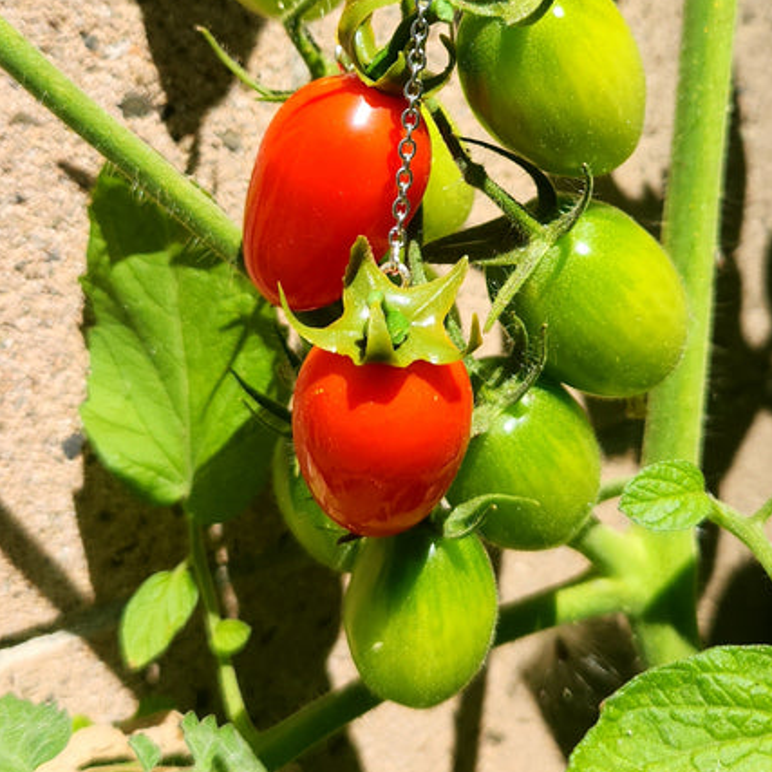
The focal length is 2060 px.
Ignore everything else; how wide is the green tomato at x=557, y=80? Answer in cm.

Edge to edge, the green tomato at x=557, y=80 spans 2.9 centimetres.

Depth to the green tomato at x=557, y=80, please. Answer in cm.

The distance from the camera to the green tomato at x=557, y=80 comes out to 34.4 centimetres.

How wide do my fingers need to spread to hold the red tomato at x=326, y=188? Answer in cm.

The red tomato at x=326, y=188 is roughly 2.6 centimetres across.

Estimate the camera's range to the red tomato at x=326, y=188. Answer in cm.

In camera coordinates, the red tomato at x=326, y=188 has a depth of 32.4 centimetres.

What is the true length of the red tomato at x=326, y=188, not its size in pixels? Answer in cm.

The estimate for the length of the red tomato at x=326, y=188 is 3.7 centimetres.

